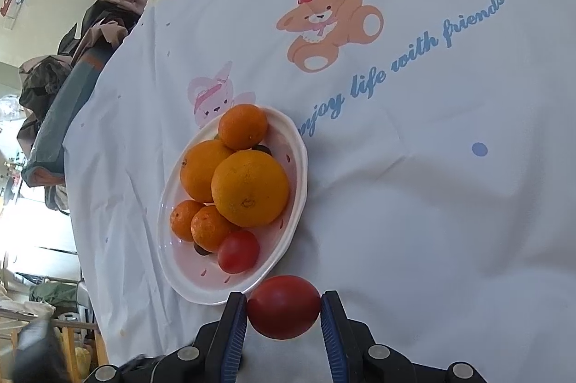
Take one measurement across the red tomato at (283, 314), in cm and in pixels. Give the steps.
True size ~ 2.8 cm
Endpoints: (283, 275), (283, 340)
Apparent size = 340 - 275 = 65 px
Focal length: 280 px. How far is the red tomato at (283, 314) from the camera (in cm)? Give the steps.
Distance = focal length * true size / apparent size = 280 * 2.8 / 65 = 12.1 cm
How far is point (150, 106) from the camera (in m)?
0.418
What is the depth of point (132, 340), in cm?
31.3
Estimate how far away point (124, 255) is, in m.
0.364
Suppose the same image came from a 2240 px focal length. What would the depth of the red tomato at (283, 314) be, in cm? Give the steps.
Distance = focal length * true size / apparent size = 2240 * 2.8 / 65 = 96.5 cm
